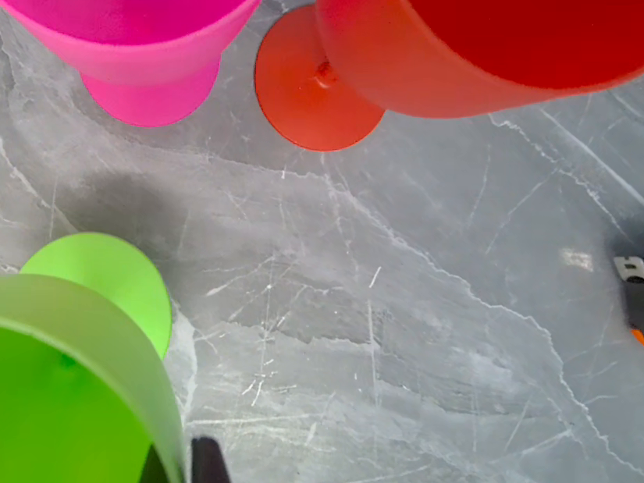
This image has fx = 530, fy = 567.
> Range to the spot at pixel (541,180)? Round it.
It's about 33 cm away.
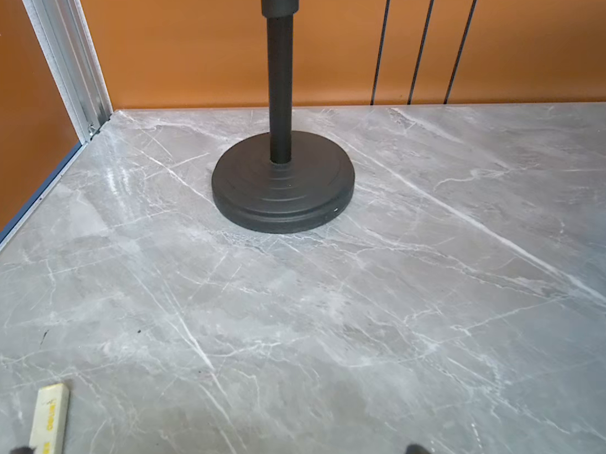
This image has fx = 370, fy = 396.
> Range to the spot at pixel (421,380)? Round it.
It's about 20 cm away.
